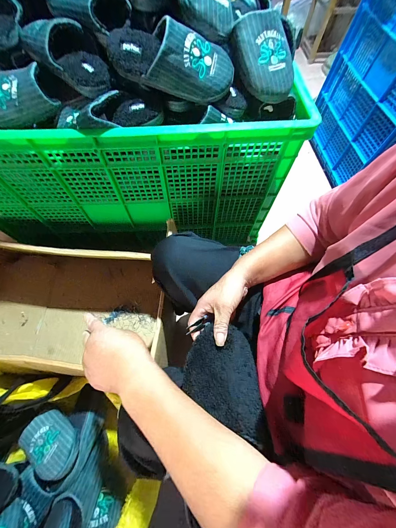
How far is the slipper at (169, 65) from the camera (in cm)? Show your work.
Edge pixels: (109, 35), (233, 80)
Physical span across the line of sight ≈ 27.5 cm
Apparent span = √((233 - 109)² + (80 - 35)²) = 132 px
Focal length ≈ 220 px
Depth = focal length × physical span / apparent span = 220 × 27.5 / 132 = 45.8 cm
